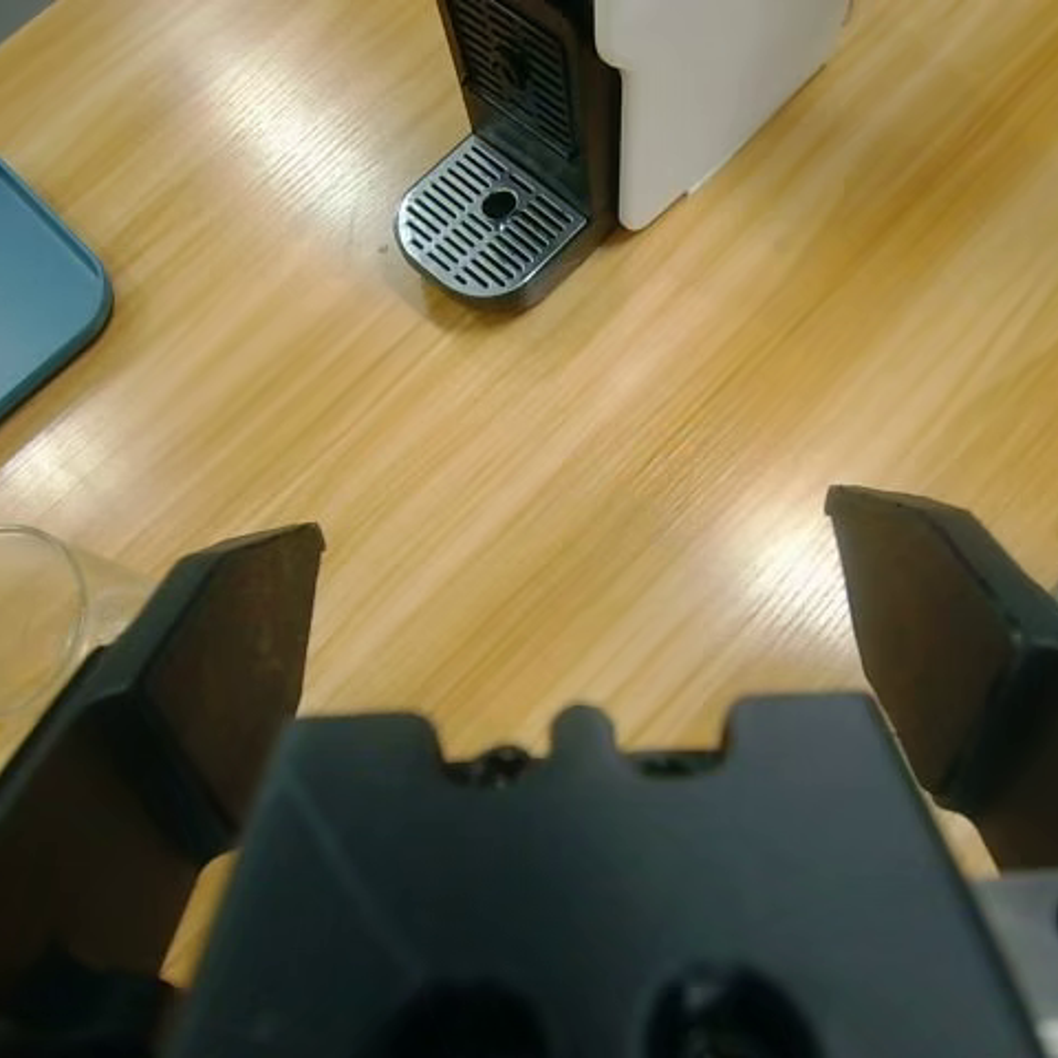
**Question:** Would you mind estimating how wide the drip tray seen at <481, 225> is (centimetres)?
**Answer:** Around 8.7 cm across.

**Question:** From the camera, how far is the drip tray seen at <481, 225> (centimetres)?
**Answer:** Around 32.8 cm.

